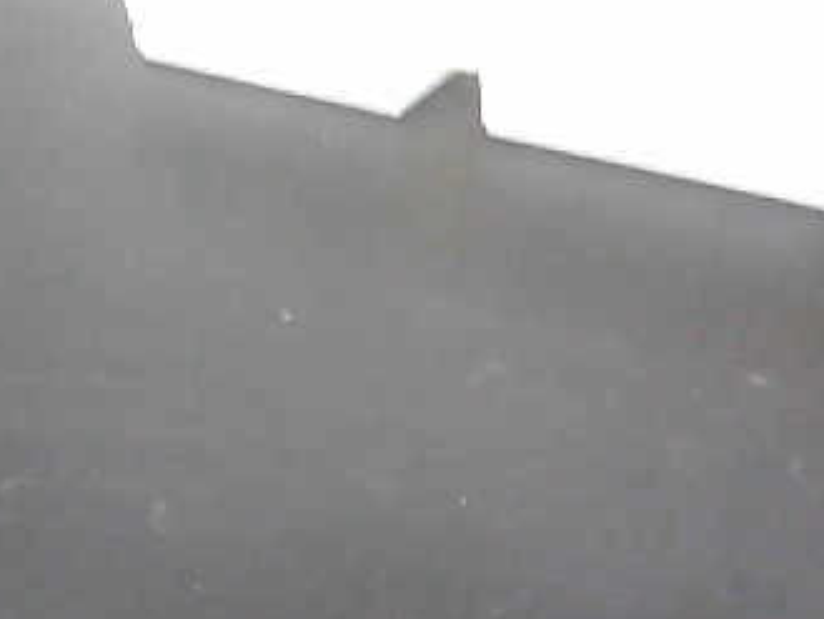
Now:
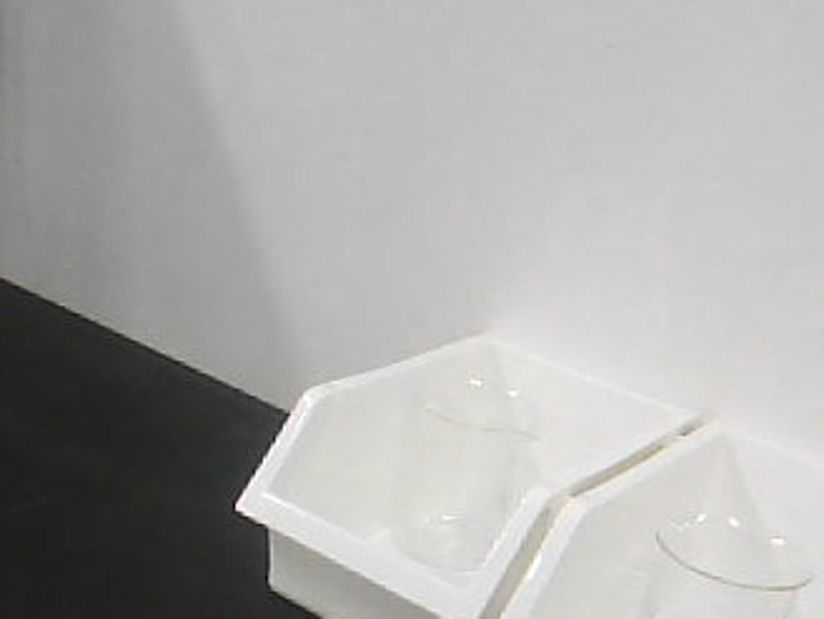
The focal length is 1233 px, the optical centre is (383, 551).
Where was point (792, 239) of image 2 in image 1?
out of view
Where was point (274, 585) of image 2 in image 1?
[144, 50]
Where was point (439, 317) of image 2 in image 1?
out of view
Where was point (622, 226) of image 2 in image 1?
out of view
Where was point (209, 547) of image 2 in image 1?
[62, 35]
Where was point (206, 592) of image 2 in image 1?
[61, 79]
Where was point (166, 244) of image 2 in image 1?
out of view
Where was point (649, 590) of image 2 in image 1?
out of view
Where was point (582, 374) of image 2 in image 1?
out of view
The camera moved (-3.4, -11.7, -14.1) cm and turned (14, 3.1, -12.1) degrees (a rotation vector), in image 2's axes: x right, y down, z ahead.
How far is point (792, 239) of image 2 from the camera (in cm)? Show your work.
In image 1: out of view, so can't triangulate
Depth by eye ≈ 67.6 cm
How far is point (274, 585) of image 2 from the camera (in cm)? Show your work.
In image 1: (144, 50)
Lens distortion: small
Without the rotation = (144, 50) rotated by (-14, -3.1, 12.1) degrees = (167, 328)
Shift in y = 328 - 585 = -257 px
Pixels from centre = 328 - 551 = -223 px
Depth = (focal length · move down - pixels from centre · move ahead) / shift = (1233 · (-11.7) - (-223) · (-14.1)) / (-257) = (-14426.1 - 3144.3) / (-257) = -17570.4 / (-257) = 68.4 cm
